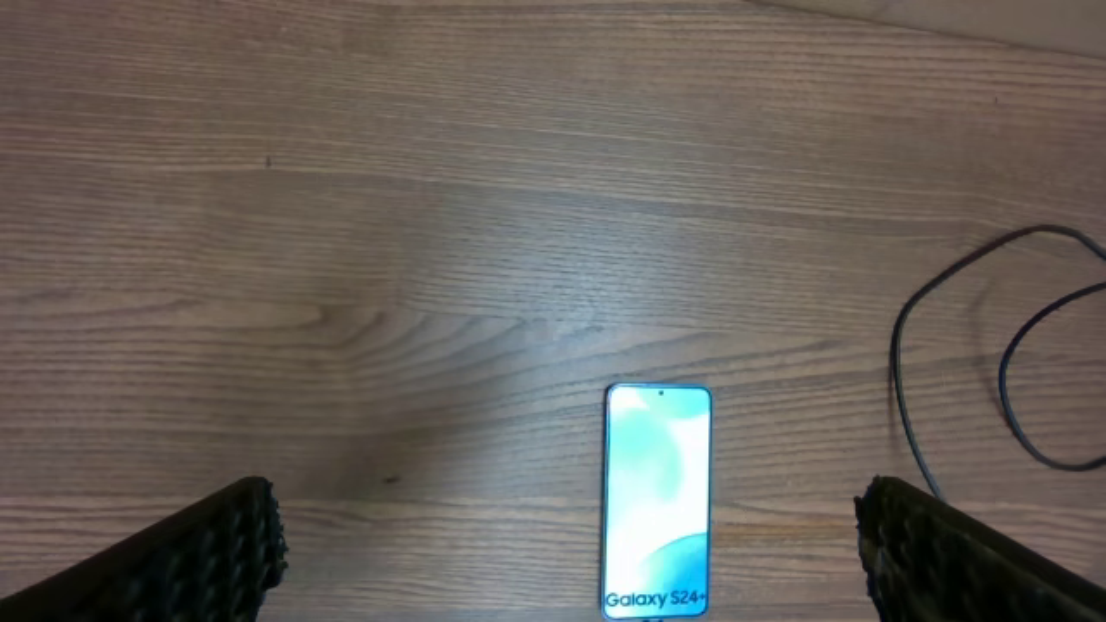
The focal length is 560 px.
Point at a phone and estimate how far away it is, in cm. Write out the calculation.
Position in the image: (654, 572)
Edges: (603, 500), (708, 504)
Span in the image = √((708 − 603)² + (504 − 500)²) = 105 px
True span ≈ 7.4 cm
Distance = focal length × true span / span in the image = 560 × 7.4 / 105 = 39.5 cm
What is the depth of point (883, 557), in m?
0.08
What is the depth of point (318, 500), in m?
0.35
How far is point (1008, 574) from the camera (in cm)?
6.2
